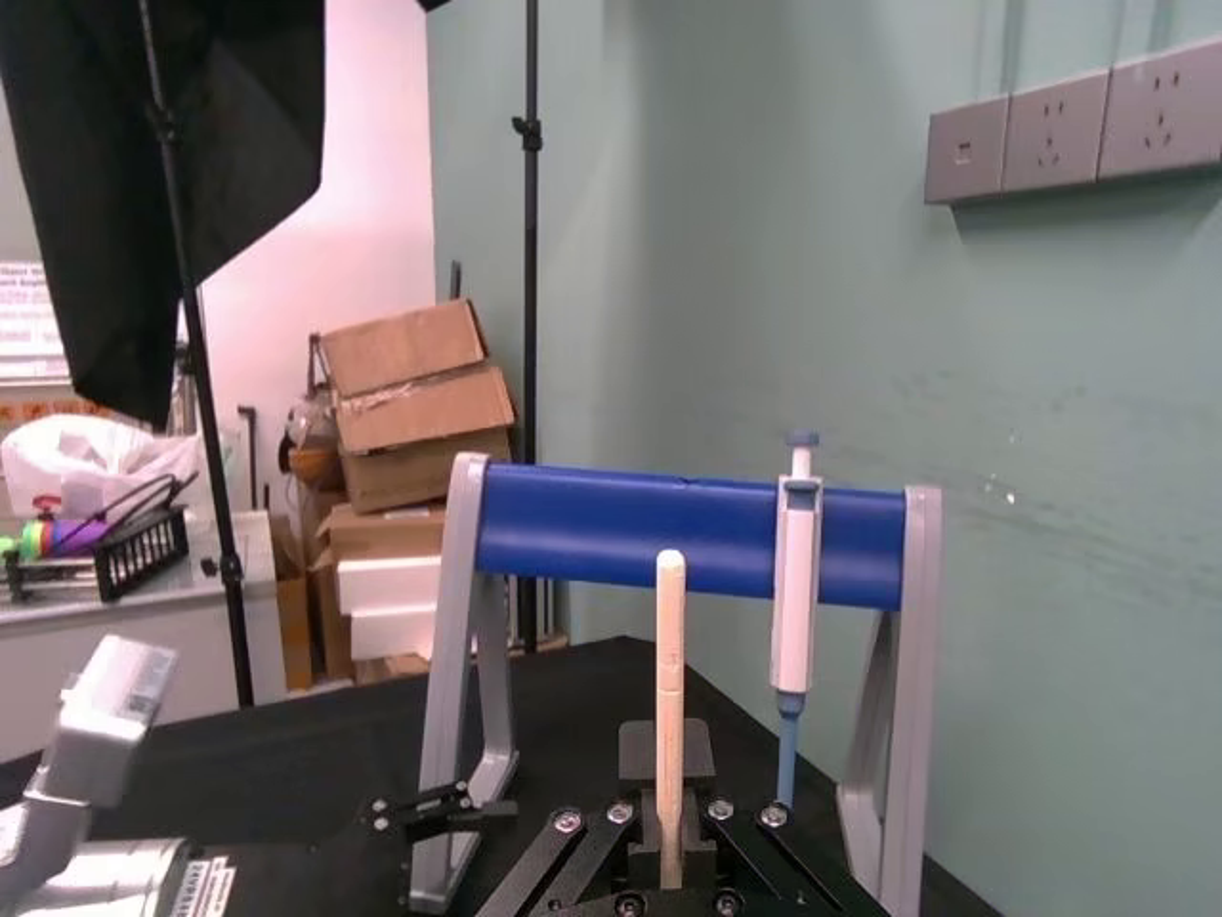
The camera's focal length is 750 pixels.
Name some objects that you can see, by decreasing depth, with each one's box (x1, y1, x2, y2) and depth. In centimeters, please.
1. cardboard box: [269, 516, 313, 692], 225.3 cm
2. cardboard box: [298, 481, 351, 678], 209.3 cm
3. cardboard box: [321, 300, 516, 512], 171.7 cm
4. cardboard box: [309, 504, 445, 678], 167.1 cm
5. white box: [336, 556, 441, 617], 166.8 cm
6. white box: [349, 604, 435, 661], 165.4 cm
7. white plastic bag: [0, 415, 208, 518], 121.8 cm
8. black basket: [94, 506, 189, 602], 115.3 cm
9. black softbox light: [0, 0, 325, 426], 103.2 cm
10. gray wall socket: [924, 97, 1010, 203], 71.3 cm
11. gray wall socket: [1002, 71, 1109, 191], 64.0 cm
12. gray wall socket: [1100, 40, 1222, 178], 56.7 cm
13. blue and gray rack: [411, 436, 943, 917], 41.8 cm

